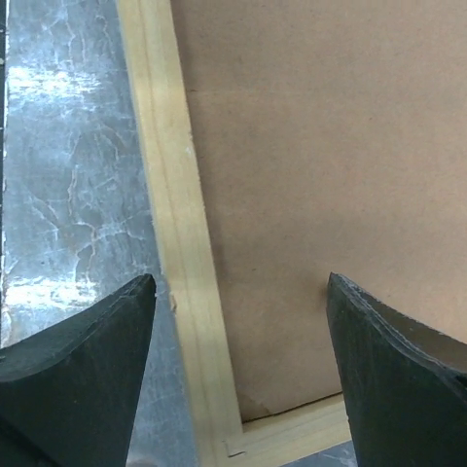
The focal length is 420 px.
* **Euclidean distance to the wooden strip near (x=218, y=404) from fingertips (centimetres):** 5.5
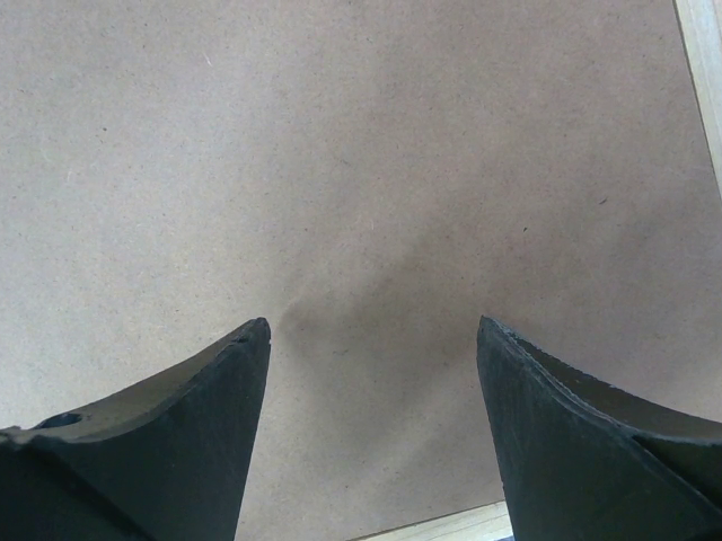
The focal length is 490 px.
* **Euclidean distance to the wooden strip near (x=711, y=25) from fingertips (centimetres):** 13.2
